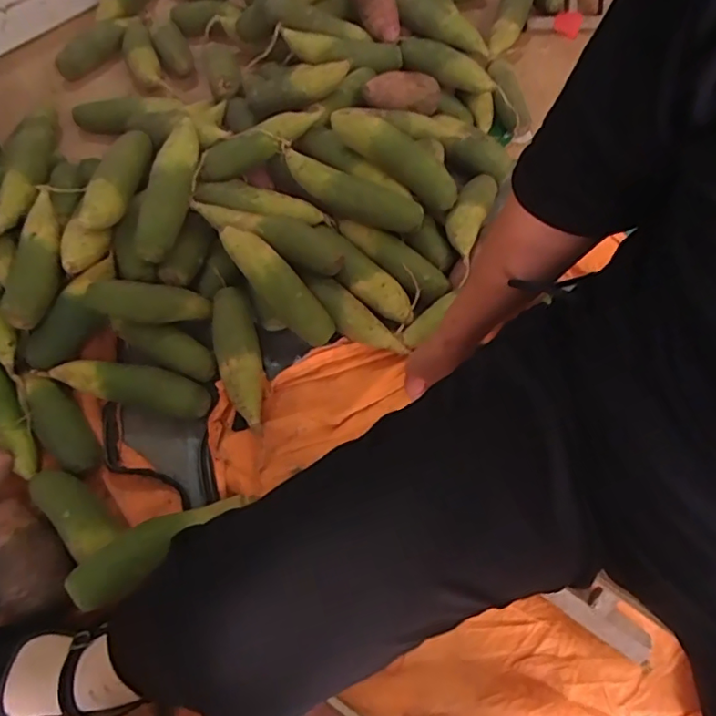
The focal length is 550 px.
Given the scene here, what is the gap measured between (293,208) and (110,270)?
0.276m

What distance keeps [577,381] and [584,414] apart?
0.022 metres

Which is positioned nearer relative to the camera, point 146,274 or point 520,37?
point 146,274

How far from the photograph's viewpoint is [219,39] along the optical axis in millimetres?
1117

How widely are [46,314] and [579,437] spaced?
0.683 metres

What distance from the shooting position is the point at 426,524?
0.332 metres

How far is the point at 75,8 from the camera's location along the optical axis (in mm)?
1159

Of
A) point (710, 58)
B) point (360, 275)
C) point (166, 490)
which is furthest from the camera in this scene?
point (360, 275)

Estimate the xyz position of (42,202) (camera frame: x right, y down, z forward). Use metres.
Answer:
(-0.433, -0.213, 0.752)

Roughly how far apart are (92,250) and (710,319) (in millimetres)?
758

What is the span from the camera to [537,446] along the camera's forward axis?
14.19 inches

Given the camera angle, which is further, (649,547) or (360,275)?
(360,275)

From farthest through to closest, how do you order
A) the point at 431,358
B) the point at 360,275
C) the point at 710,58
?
the point at 360,275, the point at 431,358, the point at 710,58

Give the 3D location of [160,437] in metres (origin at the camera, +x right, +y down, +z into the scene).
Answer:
(-0.264, 0.107, 0.732)

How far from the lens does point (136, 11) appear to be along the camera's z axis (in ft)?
3.860

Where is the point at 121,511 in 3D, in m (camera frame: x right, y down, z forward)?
(-0.307, 0.199, 0.710)

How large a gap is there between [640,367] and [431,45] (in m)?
0.861

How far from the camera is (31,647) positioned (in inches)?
21.64

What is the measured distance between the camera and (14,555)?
2.000ft

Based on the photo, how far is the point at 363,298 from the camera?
0.808 metres

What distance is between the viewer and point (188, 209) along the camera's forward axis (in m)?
0.805

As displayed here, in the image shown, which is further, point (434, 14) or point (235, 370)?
point (434, 14)

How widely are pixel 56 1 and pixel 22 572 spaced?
1.136m
